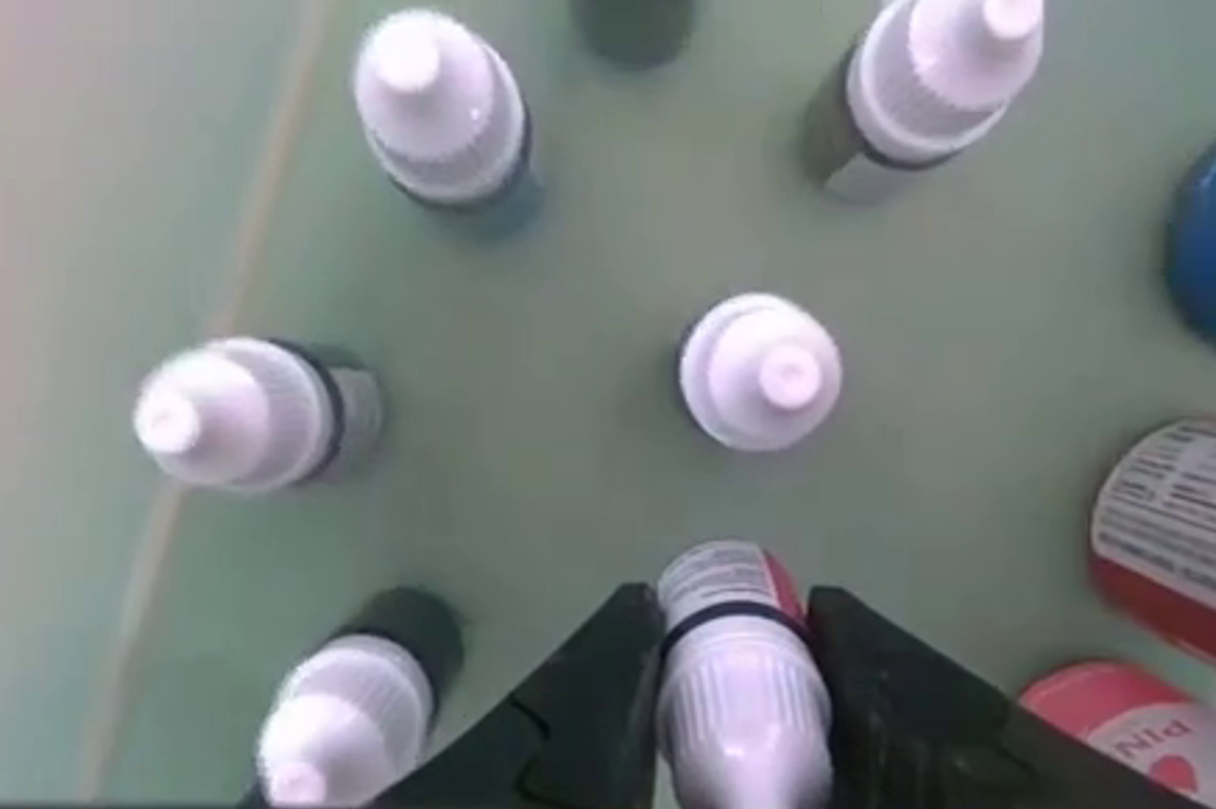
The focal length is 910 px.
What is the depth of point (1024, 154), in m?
0.129
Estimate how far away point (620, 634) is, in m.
0.094
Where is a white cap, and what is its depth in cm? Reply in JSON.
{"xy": [762, 352], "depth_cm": 9.0}
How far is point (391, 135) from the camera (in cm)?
8.8
